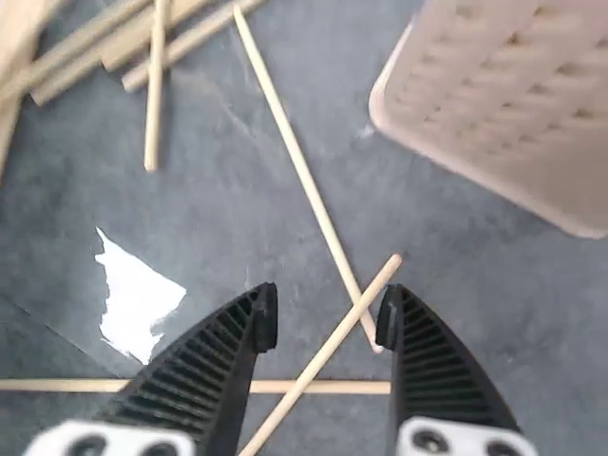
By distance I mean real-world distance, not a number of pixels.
Euclidean pixel (45, 86)–pixel (221, 261): 123mm.
depth reading for pixel (221, 261): 219mm.
pixel (555, 380) to pixel (465, 249) straight line: 81mm.
pixel (45, 86) z-depth: 214mm.
distance from pixel (508, 219) to pixel (396, 126): 76mm.
pixel (508, 219) depth (from camera): 225mm.
range to pixel (396, 126): 221mm.
